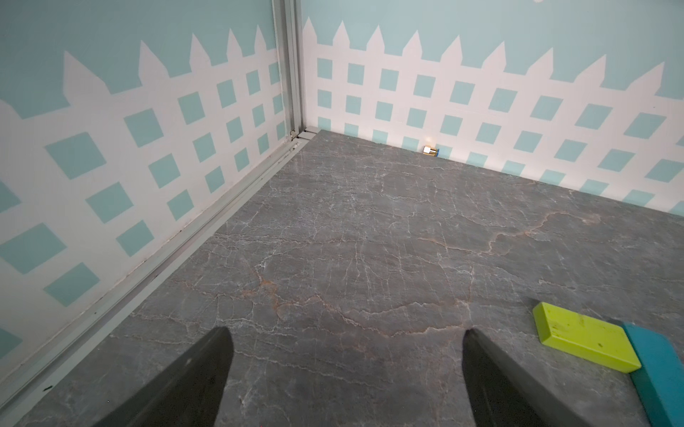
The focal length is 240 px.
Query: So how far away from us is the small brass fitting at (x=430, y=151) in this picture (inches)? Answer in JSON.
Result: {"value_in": 17.2}
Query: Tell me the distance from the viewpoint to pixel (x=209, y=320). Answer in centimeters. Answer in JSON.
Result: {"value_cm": 19.5}
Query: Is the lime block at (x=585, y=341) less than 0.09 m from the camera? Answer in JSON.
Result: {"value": false}
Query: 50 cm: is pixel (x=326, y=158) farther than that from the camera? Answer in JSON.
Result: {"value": false}
